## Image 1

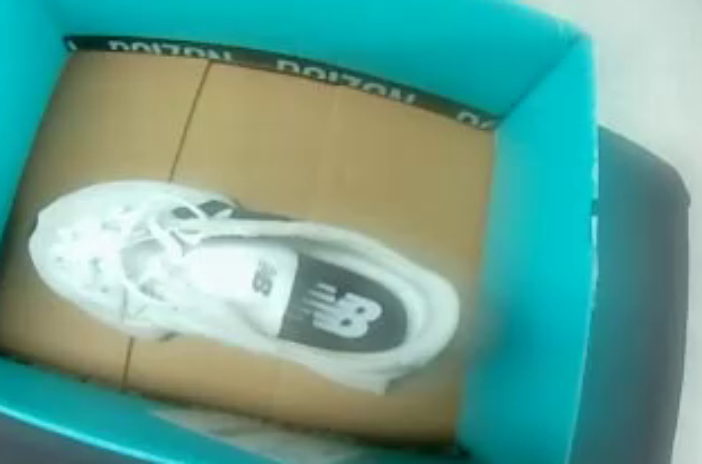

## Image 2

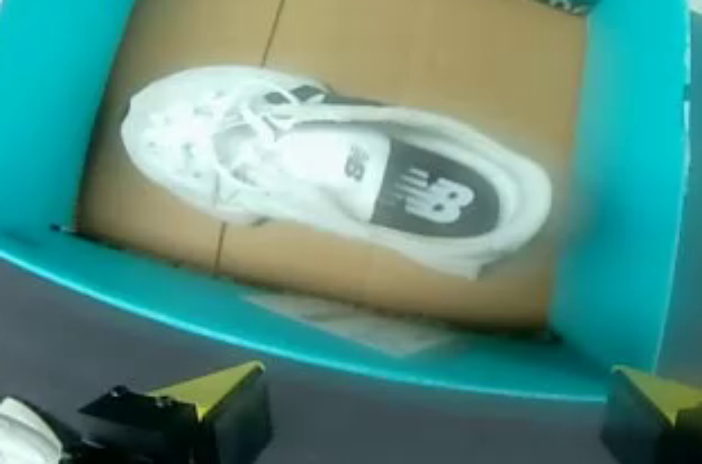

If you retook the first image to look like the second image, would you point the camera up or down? Down
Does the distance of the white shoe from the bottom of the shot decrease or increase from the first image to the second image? Increase
